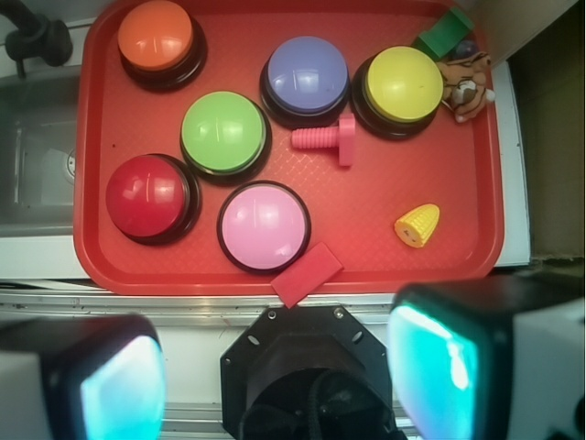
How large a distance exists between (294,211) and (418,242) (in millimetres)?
118

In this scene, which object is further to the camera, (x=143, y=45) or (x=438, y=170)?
(x=438, y=170)

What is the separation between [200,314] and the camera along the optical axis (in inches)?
11.19

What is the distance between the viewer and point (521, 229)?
0.996ft

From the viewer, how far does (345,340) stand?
0.270 meters

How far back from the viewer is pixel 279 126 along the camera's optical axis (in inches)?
11.56

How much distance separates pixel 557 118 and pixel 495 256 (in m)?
0.153

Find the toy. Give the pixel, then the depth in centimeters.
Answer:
(418,226), 26.6 centimeters

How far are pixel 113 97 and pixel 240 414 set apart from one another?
32.8 centimetres

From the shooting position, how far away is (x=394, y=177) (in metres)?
0.297

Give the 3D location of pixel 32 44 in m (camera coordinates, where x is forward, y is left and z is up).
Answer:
(0.270, 0.247, 0.181)

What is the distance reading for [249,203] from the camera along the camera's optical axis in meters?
0.262

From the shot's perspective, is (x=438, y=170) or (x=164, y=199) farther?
(x=438, y=170)

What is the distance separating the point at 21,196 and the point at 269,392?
31.1 centimetres

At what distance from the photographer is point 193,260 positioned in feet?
0.950

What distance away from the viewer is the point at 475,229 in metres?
0.298

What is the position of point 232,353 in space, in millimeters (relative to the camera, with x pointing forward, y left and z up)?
(272, 42, -117)
